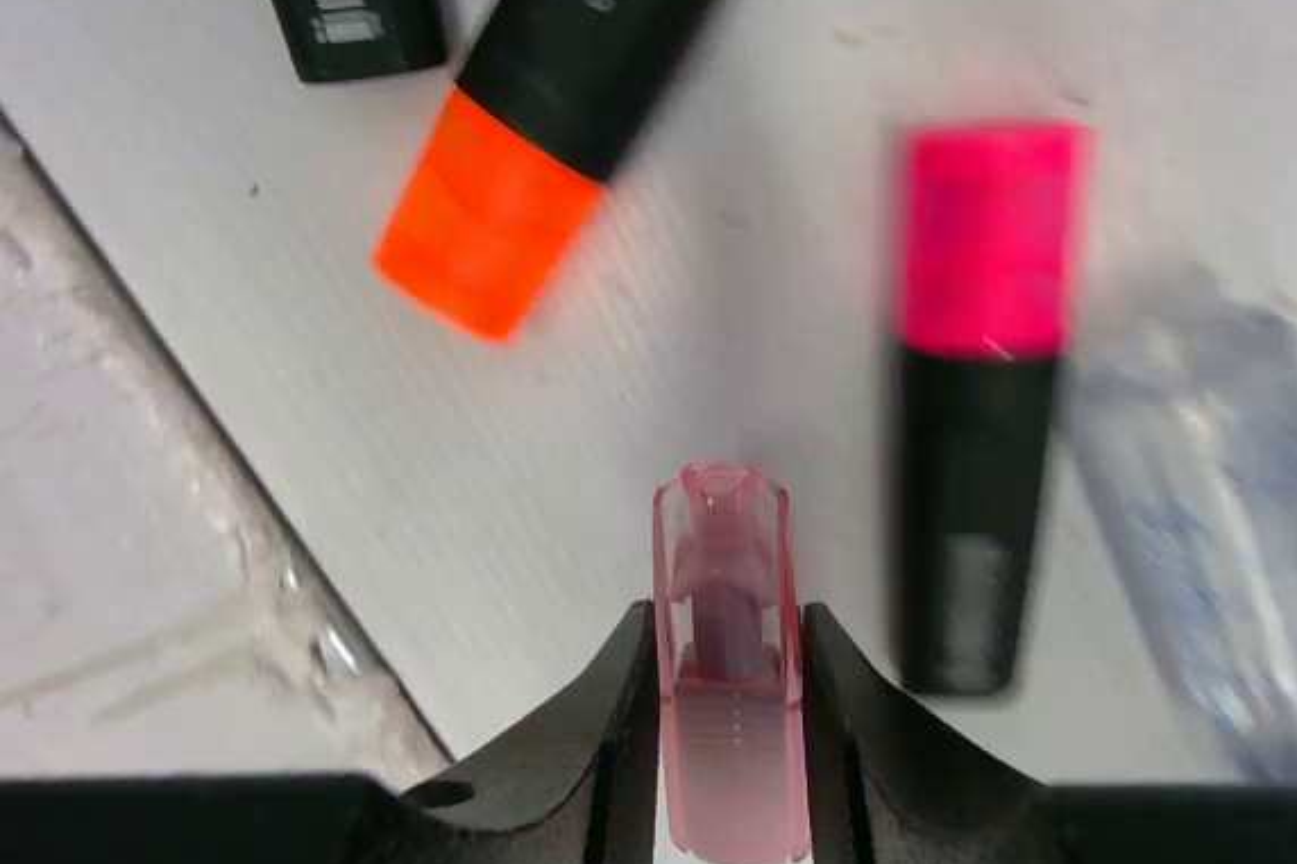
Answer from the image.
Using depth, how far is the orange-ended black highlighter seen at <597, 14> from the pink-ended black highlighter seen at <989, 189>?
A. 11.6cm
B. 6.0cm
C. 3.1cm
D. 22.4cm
B
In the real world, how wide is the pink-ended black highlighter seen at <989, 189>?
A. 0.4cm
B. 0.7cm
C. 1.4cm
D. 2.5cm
D
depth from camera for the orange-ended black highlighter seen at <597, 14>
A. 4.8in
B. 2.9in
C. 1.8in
A
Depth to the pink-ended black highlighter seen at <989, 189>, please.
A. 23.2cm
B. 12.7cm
B
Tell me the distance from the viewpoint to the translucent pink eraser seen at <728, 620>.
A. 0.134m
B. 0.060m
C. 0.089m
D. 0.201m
A
